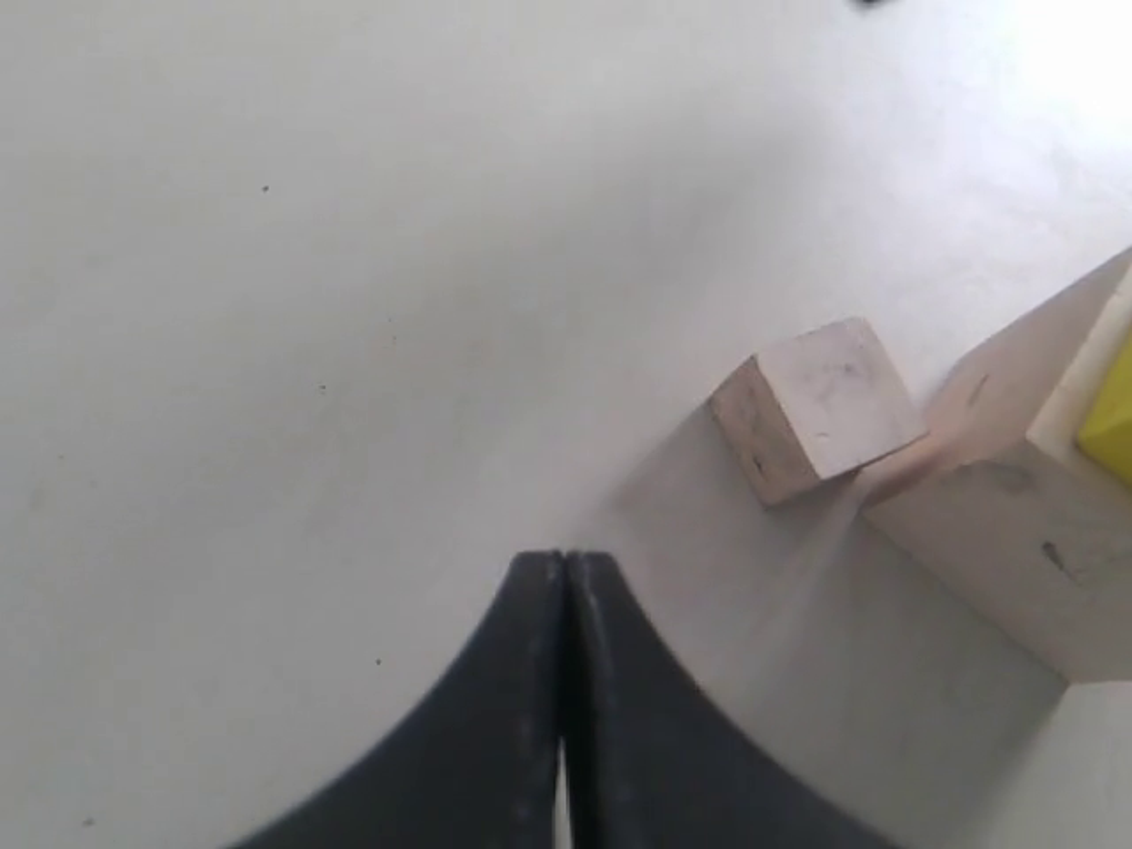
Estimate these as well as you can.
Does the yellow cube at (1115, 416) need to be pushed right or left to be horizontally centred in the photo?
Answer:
left
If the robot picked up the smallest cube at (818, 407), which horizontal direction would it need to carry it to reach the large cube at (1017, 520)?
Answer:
right
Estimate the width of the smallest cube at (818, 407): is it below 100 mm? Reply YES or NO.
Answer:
YES
